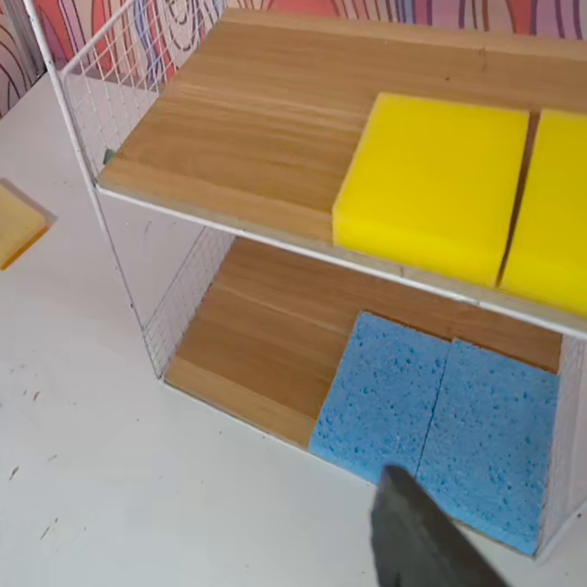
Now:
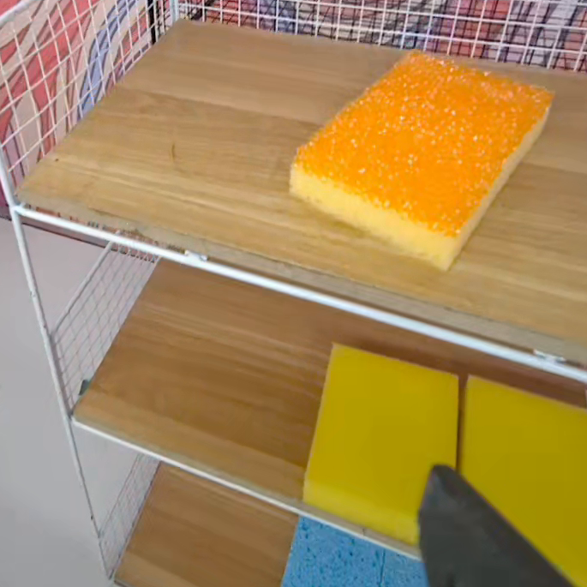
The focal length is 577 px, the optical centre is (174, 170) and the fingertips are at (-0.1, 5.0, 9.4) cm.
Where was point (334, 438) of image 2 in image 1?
[371, 176]
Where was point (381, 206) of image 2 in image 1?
out of view
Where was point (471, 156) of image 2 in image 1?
out of view
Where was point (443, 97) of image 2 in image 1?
out of view
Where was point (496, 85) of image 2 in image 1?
out of view
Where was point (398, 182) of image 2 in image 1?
out of view
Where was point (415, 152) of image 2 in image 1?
out of view
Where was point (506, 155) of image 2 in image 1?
out of view
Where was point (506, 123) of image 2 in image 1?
out of view
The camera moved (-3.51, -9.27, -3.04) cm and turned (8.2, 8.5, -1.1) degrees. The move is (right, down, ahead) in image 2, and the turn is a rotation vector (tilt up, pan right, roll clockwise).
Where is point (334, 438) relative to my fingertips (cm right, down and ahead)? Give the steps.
Same point in image 1: (371, 176)
Lens distortion: small, but non-square pixels can throw off triangulation
Estimated depth ≈ 31.1 cm
Right of the camera ≈ 8.7 cm
Down from the camera ≈ 13.5 cm
Offset = (right, down, depth) - fingertips = (8.7, 13.5, 31.1) - (-0.1, 5.0, 9.4) = (8.8, 8.5, 21.7) cm
Between the fingers? no
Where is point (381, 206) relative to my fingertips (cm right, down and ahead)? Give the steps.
Same point in image 1: out of view, so can't triangulate
Estimated depth ≈ 22.3 cm
Right of the camera = (x - centre x) · depth / focal length = (381 - 174) · 22.3 / 577 = 8.0 cm
Down from the camera = (y - centre y) · depth / focal length = (206 - 170) · 22.3 / 577 = 1.4 cm
Offset = (right, down, depth) - fingertips = (8.0, 1.4, 22.3) - (-0.1, 5.0, 9.4) = (8.1, -3.6, 12.9) cm
Between the fingers? no
